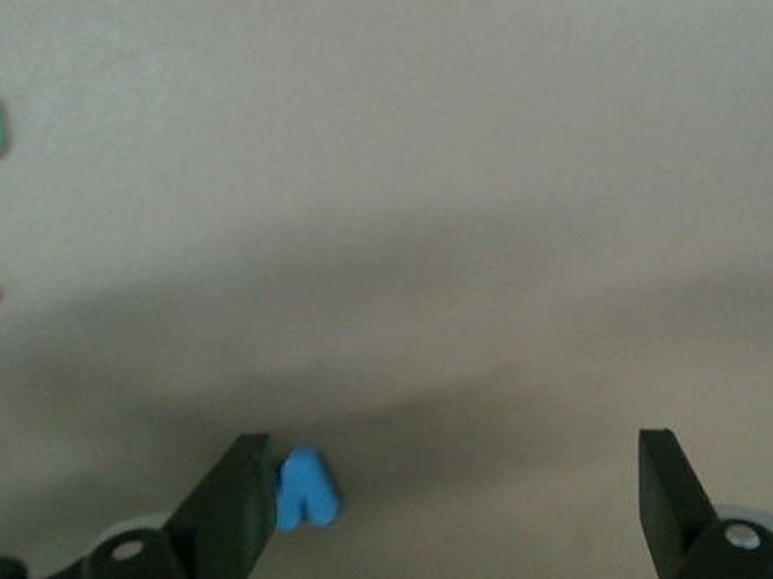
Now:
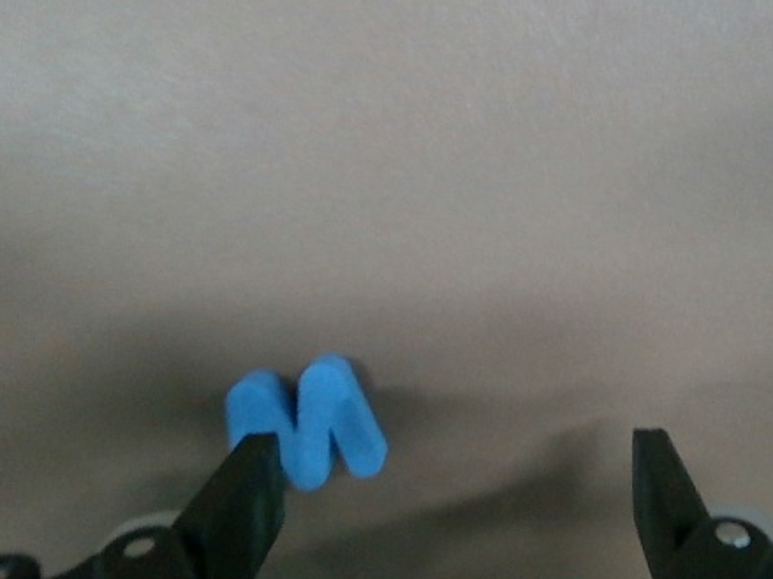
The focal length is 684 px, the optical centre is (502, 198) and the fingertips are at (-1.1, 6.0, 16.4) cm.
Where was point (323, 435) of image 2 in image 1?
[297, 500]
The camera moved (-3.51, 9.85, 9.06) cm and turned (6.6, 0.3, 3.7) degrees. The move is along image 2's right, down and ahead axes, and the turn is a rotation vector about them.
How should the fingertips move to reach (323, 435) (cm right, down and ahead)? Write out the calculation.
Same point in image 1: (297, 500)
Lens distortion: small
With the camera's turn undone = (297, 500) rotated by (-6.6, -0.3, -3.7) degrees = (304, 614)
Disparity in y = 614 - 435 = 179 px
Pixels from centre = 614 - 198 = 416 px
Depth = (focal length × move down - pixels from centre × move ahead) / disparity = (684 × 9.85 - 416 × 9.06) / 179 = (6737.4 - 3768.96) / 179 = 2968.44 / 179 = 16.6 cm
Right of the camera = (x - centre x) × depth / focal length = (323 - 502) × 16.6 / 684 = -4.3 cm
Down from the camera = (y - centre y) × depth / focal length = (435 - 198) × 16.6 / 684 = 5.8 cm
Offset = (right, down, depth) - fingertips = (-4.3, 5.8, 16.6) - (-1.1, 6.0, 16.4) = (-3.2, -0.2, 0.2) cm
Would closing now pinch that exact spot? maybe
